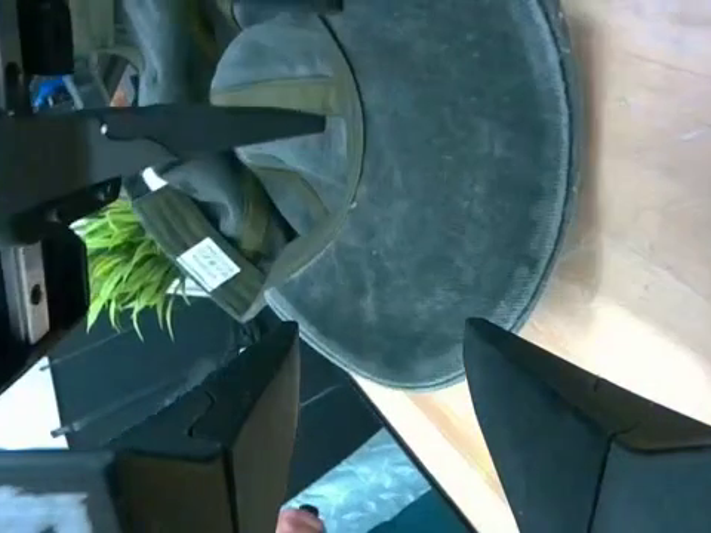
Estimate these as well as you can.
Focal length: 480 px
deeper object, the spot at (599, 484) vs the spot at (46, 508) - The spot at (599, 484)
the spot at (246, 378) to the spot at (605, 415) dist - 2.0 inches
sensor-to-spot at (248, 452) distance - 2.5 inches
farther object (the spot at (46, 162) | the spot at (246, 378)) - The spot at (46, 162)
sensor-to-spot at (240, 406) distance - 2.5 inches
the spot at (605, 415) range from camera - 2.6 inches
